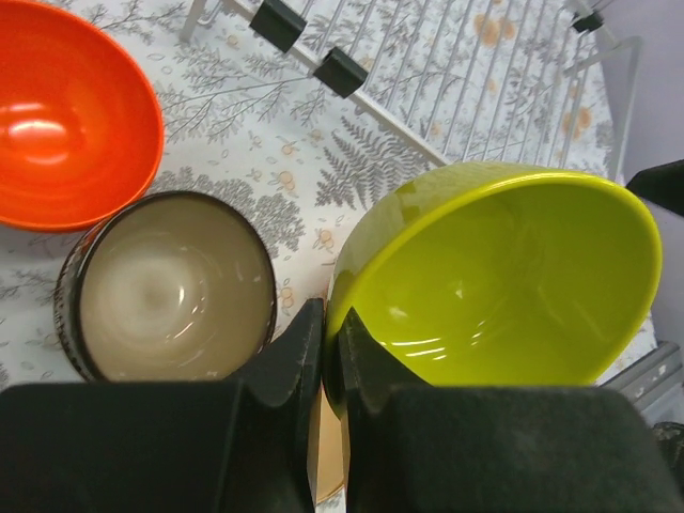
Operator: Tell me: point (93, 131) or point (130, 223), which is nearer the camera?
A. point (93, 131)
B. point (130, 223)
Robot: B
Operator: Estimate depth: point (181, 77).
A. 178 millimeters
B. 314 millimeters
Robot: B
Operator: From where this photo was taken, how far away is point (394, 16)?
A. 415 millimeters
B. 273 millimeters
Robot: A
